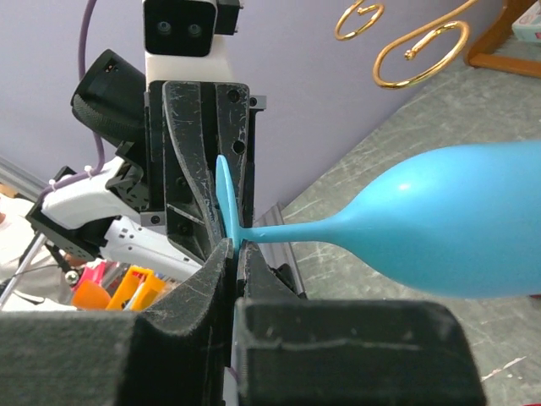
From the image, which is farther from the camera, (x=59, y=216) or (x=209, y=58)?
(x=59, y=216)

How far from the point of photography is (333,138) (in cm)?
78.9

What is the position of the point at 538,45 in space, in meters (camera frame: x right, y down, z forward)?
(0.419, -0.247, 0.585)

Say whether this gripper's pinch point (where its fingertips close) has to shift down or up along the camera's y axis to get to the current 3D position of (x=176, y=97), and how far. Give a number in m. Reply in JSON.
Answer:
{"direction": "up", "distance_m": 0.079}

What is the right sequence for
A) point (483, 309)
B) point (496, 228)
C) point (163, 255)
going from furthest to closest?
point (163, 255) → point (483, 309) → point (496, 228)

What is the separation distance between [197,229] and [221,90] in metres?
0.086

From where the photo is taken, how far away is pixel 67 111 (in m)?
0.670

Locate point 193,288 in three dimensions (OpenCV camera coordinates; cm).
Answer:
(-2.0, 2.1, 9.2)

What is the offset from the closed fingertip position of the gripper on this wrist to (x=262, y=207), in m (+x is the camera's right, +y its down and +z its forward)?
(-0.008, -0.007, 0.716)

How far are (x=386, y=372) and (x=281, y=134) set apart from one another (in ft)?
2.465

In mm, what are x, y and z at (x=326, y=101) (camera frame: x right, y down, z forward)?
(112, -203, 741)

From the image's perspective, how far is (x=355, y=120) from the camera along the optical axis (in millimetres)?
773

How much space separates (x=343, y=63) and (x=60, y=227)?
565mm

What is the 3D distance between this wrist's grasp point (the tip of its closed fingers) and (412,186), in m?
0.080

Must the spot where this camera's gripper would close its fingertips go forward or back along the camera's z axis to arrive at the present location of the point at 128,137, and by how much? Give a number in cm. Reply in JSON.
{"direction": "forward", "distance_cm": 14.4}

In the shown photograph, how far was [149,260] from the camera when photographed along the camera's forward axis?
54.0 centimetres

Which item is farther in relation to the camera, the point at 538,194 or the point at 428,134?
the point at 428,134

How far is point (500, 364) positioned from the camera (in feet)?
1.269

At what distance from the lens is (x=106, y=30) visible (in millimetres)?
604

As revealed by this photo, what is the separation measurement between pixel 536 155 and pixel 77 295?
1159 millimetres

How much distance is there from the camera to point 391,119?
2.470ft

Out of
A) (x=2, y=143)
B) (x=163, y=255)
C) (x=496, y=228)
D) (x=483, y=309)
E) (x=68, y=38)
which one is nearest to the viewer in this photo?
(x=496, y=228)

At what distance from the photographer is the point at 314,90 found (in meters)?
0.723

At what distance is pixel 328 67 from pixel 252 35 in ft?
0.519

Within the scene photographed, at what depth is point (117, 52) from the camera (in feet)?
2.054

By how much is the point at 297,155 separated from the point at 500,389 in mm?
542

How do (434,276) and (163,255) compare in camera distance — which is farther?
(163,255)
